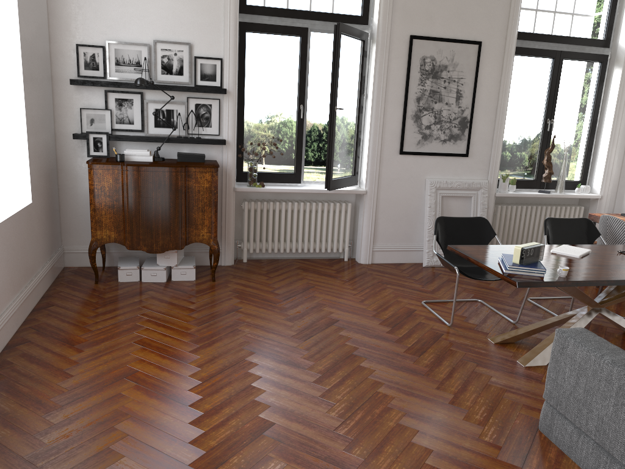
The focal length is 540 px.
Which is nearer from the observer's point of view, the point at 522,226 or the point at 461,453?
the point at 461,453

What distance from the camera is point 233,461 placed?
278 centimetres

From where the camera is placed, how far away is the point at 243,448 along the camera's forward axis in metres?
2.90

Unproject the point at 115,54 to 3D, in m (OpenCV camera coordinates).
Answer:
(-1.97, -1.92, 5.43)

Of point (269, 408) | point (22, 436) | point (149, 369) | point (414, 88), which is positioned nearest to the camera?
point (22, 436)

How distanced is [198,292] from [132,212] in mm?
990

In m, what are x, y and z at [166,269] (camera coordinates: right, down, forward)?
(-1.50, 0.23, 5.58)

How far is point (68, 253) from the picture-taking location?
19.1 ft

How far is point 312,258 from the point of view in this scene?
22.4ft

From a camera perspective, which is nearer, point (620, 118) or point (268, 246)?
point (268, 246)

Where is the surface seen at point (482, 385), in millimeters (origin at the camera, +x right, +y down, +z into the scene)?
(1175, 958, 3739)

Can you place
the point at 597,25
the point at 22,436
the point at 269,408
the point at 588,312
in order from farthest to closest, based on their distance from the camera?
the point at 597,25, the point at 588,312, the point at 269,408, the point at 22,436

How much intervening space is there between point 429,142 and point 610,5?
2.99m

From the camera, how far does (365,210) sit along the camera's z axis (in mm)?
6459

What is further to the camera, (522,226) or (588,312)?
(522,226)

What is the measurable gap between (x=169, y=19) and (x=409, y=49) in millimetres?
2614

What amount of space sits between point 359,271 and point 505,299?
5.34 feet

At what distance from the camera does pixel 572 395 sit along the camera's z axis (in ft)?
9.68

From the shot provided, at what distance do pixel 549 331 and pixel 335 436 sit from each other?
262cm

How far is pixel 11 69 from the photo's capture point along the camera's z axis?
4403 millimetres

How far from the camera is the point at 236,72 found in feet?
18.9

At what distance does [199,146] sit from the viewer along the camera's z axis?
586 cm

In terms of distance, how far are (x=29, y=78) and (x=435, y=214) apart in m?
4.51
